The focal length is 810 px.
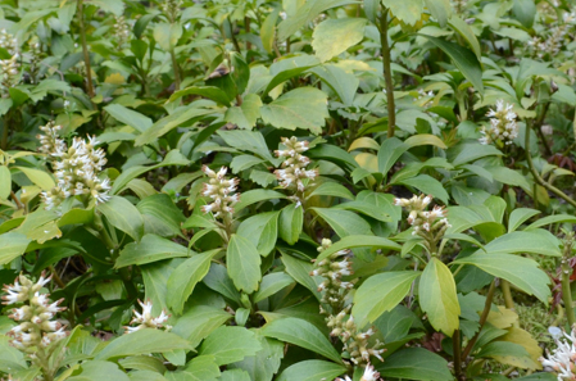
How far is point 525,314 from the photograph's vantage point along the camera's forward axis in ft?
7.13

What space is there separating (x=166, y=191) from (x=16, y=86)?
2.49 ft

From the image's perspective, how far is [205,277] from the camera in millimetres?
1561

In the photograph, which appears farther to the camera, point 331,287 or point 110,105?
point 110,105

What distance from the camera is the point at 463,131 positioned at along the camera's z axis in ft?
6.70

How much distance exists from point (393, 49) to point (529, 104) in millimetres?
495

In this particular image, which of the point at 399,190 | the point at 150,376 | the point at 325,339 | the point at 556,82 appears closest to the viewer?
the point at 150,376

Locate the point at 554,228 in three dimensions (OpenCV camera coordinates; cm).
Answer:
(83, 12, 253)

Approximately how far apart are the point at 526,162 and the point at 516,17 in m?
0.54

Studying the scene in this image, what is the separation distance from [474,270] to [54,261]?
0.84 metres

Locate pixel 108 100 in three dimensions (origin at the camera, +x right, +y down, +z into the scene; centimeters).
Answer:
(-56, -28, 255)

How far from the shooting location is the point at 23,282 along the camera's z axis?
3.68ft

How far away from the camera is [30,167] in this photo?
81.4 inches

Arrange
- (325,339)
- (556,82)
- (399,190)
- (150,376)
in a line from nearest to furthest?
(150,376) → (325,339) → (399,190) → (556,82)

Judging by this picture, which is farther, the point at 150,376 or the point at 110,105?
the point at 110,105

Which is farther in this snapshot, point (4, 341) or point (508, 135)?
point (508, 135)

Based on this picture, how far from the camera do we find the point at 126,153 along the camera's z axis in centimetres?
217

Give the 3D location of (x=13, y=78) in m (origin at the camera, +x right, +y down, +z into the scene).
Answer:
(-0.79, -0.32, 2.33)

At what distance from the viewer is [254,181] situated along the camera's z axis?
181cm

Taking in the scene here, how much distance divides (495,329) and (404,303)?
0.30 metres

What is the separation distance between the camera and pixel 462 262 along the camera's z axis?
4.44 feet

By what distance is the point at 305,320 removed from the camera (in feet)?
5.00

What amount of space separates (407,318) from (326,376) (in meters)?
0.23
